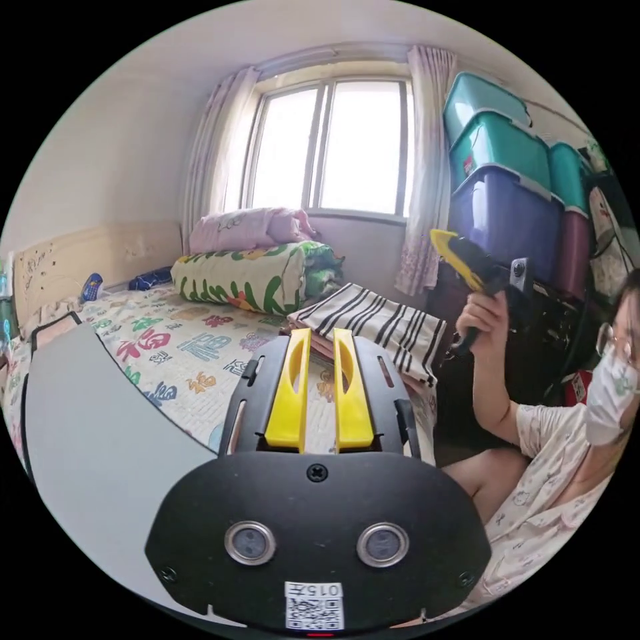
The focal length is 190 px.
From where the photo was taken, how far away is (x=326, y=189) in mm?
1383

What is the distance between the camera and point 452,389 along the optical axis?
0.595m

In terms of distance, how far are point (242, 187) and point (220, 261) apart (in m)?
1.294

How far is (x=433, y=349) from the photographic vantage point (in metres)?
0.530

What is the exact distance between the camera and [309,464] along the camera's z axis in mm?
48

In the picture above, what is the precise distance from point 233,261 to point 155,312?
545 mm

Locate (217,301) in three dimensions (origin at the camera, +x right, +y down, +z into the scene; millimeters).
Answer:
(-585, -140, 934)

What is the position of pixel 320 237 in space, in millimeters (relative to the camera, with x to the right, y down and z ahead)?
(-18, -632, 1240)

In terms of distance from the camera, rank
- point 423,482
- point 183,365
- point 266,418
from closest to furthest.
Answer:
point 423,482 → point 266,418 → point 183,365

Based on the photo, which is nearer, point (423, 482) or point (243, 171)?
point (423, 482)

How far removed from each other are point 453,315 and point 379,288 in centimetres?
64.3

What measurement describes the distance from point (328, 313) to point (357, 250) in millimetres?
808

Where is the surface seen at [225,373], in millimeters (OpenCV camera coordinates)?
(-266, 127, 464)

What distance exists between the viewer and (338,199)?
1395 millimetres

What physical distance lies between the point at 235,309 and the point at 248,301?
0.532 ft

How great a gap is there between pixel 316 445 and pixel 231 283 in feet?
2.642

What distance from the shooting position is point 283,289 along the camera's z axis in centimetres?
75.6

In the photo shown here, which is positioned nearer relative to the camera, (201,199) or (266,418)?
(266,418)

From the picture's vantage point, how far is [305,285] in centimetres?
81.5

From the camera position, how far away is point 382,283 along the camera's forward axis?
1.235 metres

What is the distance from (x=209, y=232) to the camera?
1.000m

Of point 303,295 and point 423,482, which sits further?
point 303,295

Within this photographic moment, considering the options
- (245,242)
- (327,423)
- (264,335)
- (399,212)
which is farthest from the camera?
(399,212)
